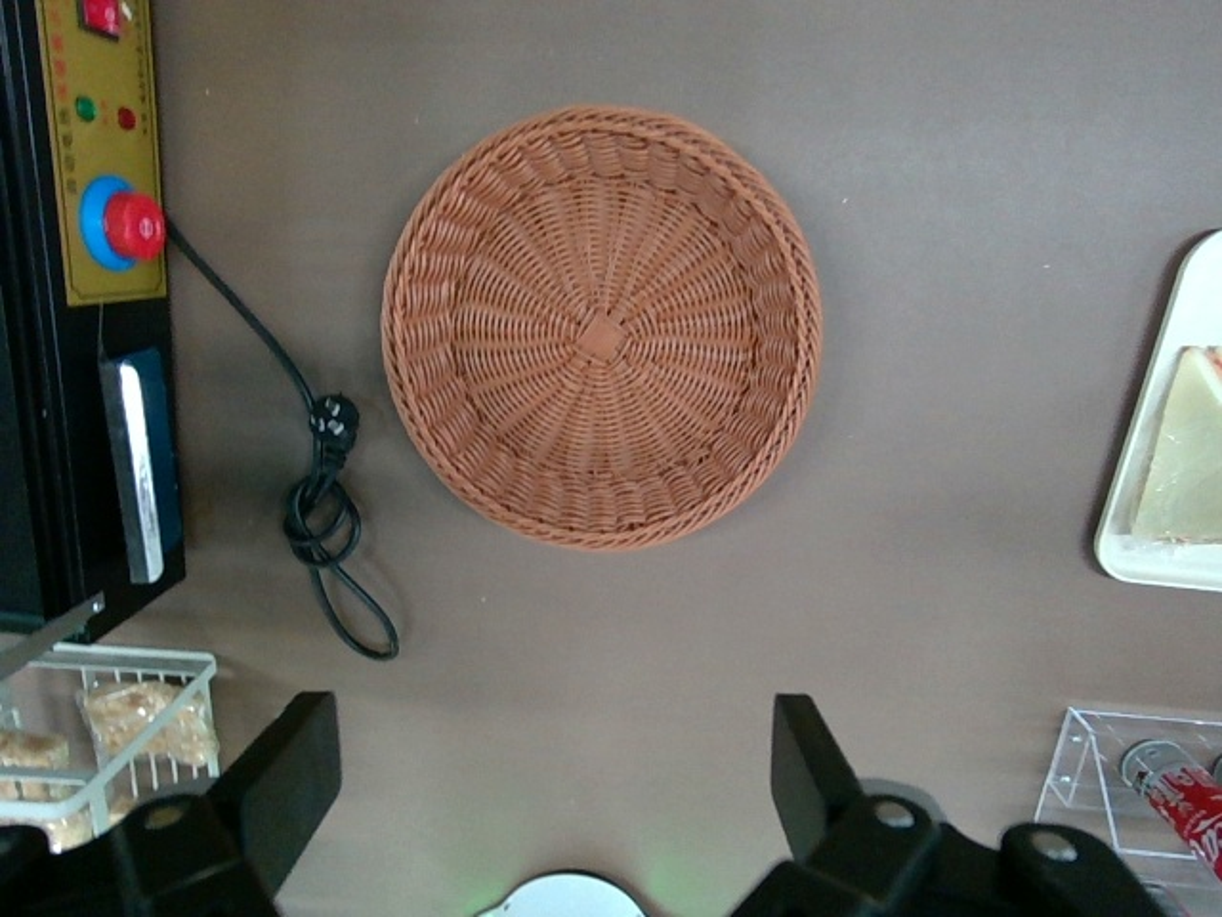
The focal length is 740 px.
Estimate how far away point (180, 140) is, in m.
0.519
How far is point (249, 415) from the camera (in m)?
0.575
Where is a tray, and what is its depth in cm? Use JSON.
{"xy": [1144, 545], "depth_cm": 56.8}
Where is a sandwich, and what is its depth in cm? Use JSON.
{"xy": [1184, 449], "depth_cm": 54.2}
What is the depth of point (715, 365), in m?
0.536
